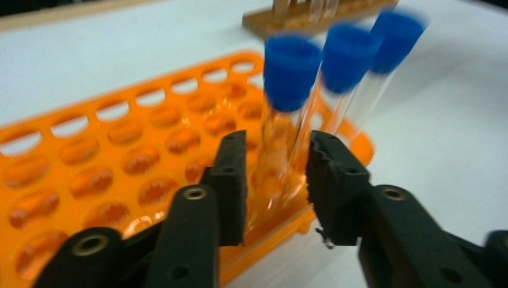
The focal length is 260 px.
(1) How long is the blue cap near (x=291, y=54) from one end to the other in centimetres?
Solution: 2.0 centimeters
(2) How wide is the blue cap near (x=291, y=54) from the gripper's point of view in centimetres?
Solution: 1.4 centimeters
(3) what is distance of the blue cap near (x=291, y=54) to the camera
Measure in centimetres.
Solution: 6.9 centimeters
